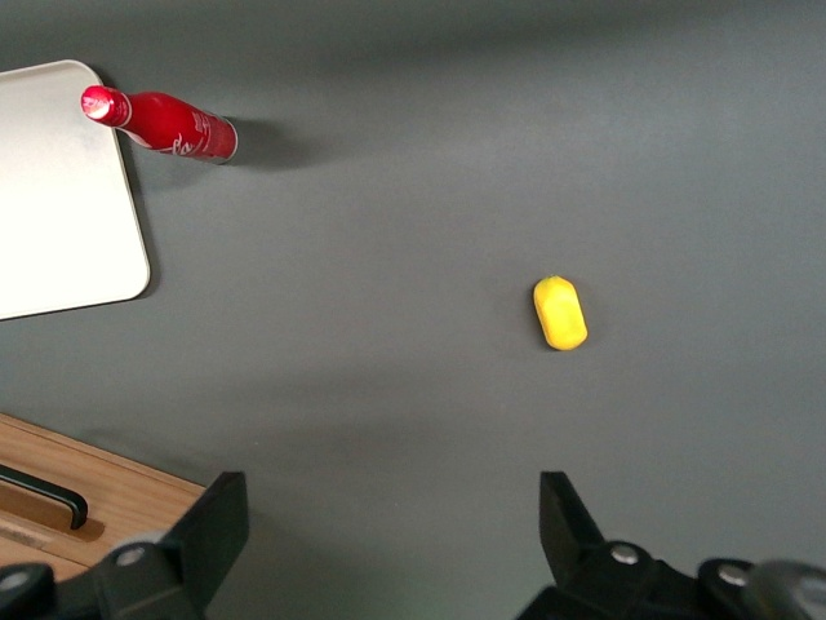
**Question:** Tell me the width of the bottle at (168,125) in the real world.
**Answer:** 2.1 in

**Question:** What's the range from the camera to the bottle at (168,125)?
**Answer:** 17.2 in

